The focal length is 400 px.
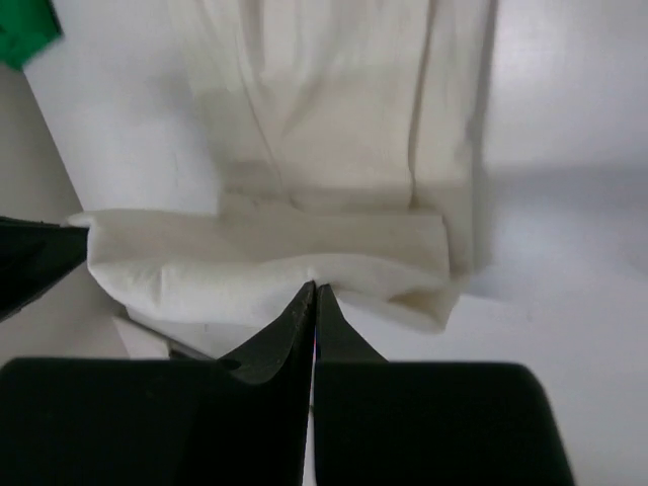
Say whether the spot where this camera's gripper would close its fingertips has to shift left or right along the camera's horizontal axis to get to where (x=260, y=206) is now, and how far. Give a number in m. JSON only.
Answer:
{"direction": "left", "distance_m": 0.058}

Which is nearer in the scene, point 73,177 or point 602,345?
point 602,345

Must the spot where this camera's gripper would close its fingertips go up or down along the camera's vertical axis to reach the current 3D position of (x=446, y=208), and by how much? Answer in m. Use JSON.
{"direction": "up", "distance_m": 0.040}

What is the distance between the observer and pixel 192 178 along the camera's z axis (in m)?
0.428

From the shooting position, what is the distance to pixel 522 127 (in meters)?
0.219

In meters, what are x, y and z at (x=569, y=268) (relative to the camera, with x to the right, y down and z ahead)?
(0.141, 0.017, 0.235)

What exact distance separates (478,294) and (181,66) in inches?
12.83

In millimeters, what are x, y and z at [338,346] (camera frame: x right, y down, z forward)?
(1, 23, 88)

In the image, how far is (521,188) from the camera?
23.3 centimetres

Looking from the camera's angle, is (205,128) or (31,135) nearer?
(205,128)

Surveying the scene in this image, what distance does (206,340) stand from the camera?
0.579 m

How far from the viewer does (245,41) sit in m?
0.310

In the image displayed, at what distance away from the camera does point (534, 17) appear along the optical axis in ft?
0.644

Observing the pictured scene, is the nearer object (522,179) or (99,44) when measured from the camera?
(522,179)

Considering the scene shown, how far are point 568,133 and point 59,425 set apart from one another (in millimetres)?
240

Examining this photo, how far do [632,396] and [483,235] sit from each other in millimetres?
134

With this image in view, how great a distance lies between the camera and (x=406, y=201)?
0.275m

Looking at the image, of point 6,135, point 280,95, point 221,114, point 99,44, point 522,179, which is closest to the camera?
point 522,179

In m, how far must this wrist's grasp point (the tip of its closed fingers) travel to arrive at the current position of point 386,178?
0.148

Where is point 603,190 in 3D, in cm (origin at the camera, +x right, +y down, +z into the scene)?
(14.4, -2.6, 20.9)

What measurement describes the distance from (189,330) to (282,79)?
0.434 metres

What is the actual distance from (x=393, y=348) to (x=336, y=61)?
0.239 m

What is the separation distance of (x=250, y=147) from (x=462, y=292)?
8.32 inches

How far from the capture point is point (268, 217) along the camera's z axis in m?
0.341

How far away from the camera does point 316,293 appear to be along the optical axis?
0.136m

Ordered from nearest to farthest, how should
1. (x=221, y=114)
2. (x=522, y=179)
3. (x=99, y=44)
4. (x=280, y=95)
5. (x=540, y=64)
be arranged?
1. (x=540, y=64)
2. (x=522, y=179)
3. (x=280, y=95)
4. (x=221, y=114)
5. (x=99, y=44)

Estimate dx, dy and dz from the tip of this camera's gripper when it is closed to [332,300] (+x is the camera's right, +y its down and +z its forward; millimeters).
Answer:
(6, 0, -23)
